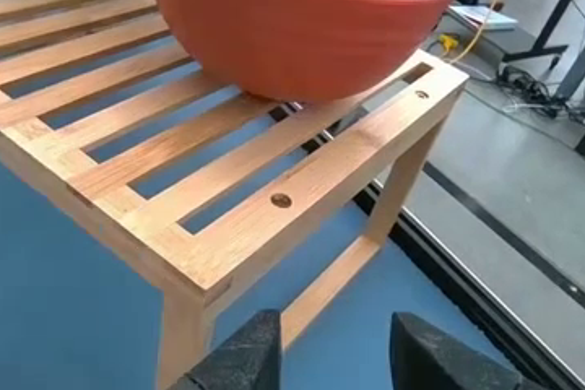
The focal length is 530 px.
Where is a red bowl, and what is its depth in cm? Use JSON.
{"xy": [301, 39], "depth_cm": 21.4}
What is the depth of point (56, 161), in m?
0.20
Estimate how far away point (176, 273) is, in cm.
18.4
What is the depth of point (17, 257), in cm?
37.4
